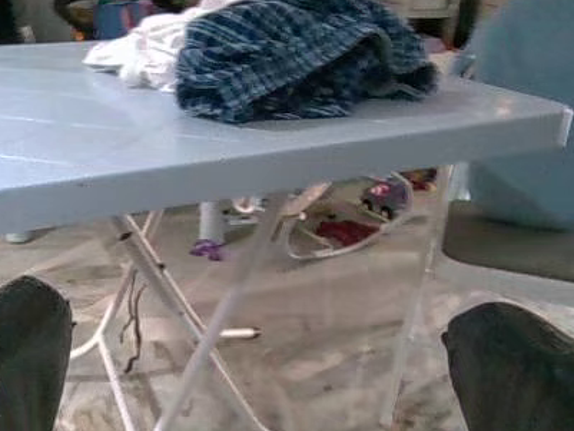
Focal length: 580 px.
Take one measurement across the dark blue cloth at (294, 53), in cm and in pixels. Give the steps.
Real size: about 28.4 cm
Endpoints: (177, 60), (423, 46)
Size in the image = sqrt((423 - 177)^2 + (60 - 46)^2) = 246 px
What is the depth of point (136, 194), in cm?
51.5
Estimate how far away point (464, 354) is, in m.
0.099
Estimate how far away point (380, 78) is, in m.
0.656
